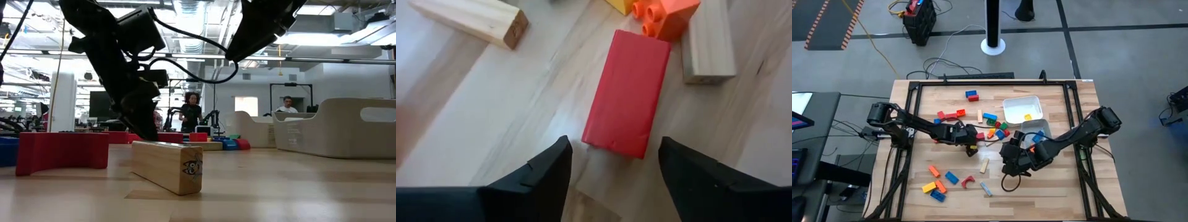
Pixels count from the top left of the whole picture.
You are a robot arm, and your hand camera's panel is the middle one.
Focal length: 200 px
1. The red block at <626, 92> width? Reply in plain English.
A gripper closing on the red block at <626, 92> needs an opening of about 3.0 cm.
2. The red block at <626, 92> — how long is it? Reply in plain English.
Lengthwise, the red block at <626, 92> comes in at around 6.0 cm.
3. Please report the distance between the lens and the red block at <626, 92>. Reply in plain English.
From where the picture was taken, the red block at <626, 92> is about 9.6 cm away.
